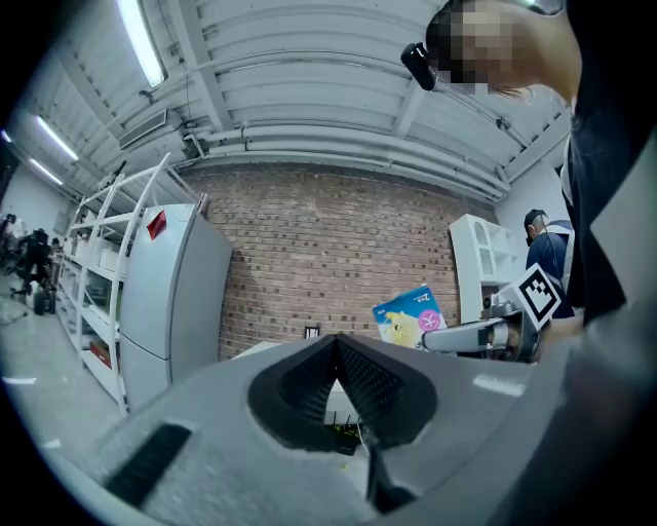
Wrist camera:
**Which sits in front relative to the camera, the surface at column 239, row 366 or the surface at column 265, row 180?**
the surface at column 239, row 366

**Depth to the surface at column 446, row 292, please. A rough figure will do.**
1.3 meters

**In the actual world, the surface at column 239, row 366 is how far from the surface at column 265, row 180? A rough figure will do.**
1.8 meters

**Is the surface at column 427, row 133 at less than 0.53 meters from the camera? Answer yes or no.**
no

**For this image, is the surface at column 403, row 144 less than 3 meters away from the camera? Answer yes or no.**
yes

